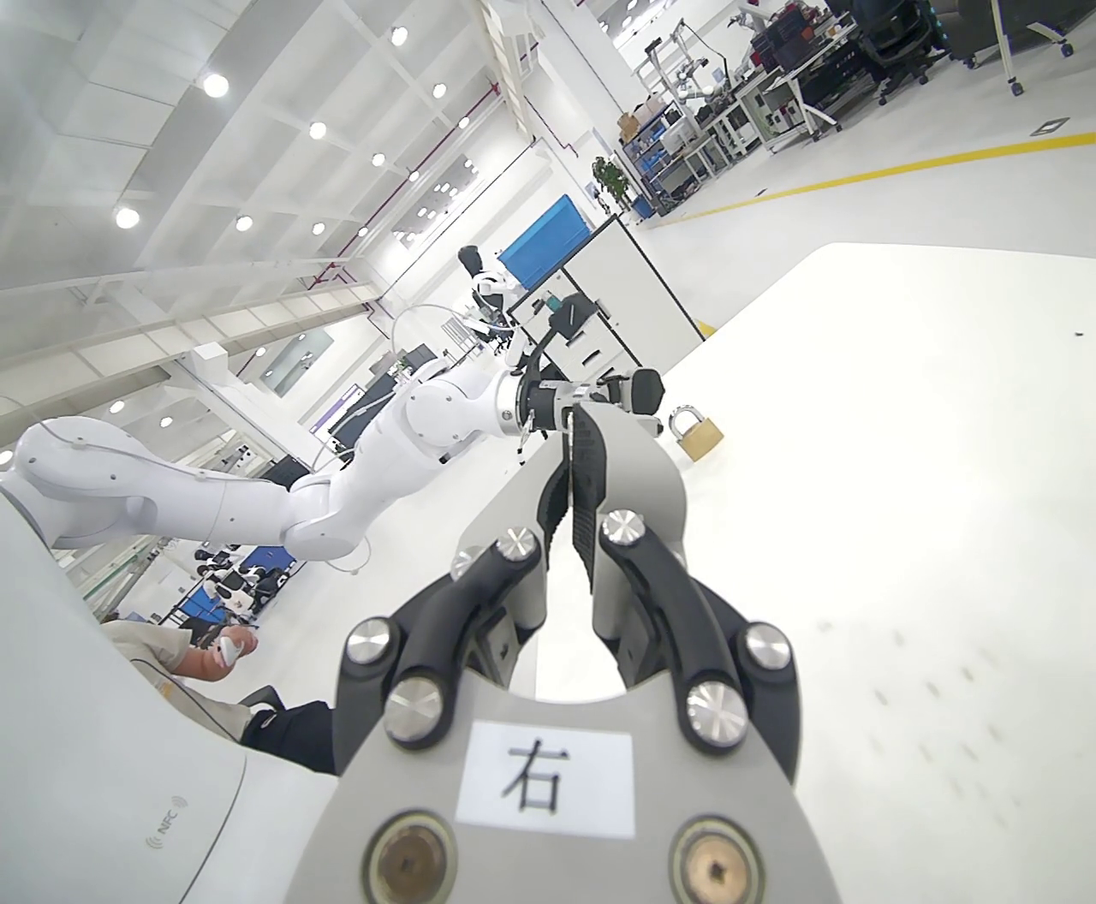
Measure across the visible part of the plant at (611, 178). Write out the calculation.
True span ~ 66.1 cm
Opposite edges: (595, 160), (626, 194)
Span in pixels = sqrt((626 - 595)**2 + (194 - 160)**2) = 46 px
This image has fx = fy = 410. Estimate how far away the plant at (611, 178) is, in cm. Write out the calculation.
Distance = focal length * true span / span in pixels = 410 * 66.1 / 46 = 589.2 cm
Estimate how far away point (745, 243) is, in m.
3.224
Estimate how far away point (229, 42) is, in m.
2.557
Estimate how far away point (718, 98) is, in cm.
498.0
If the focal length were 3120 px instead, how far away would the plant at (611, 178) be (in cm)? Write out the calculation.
Distance = focal length * true span / span in pixels = 3120 * 66.1 / 46 = 4483.3 cm
